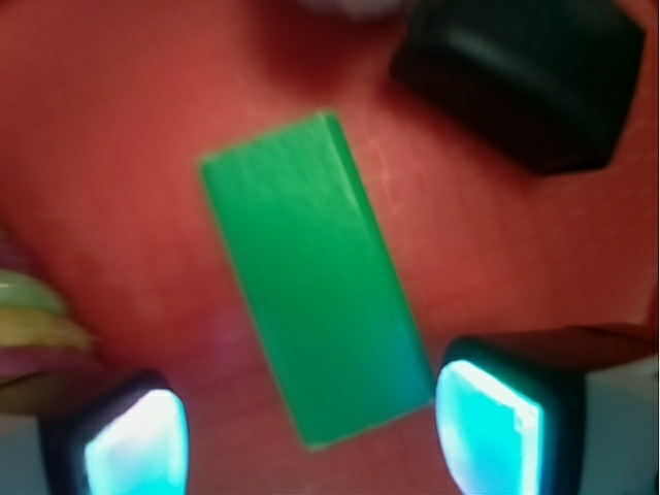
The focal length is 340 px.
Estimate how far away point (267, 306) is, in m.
0.06
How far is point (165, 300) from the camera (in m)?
0.08
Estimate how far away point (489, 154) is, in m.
0.08
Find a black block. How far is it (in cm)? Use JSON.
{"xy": [527, 77], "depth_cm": 5.9}
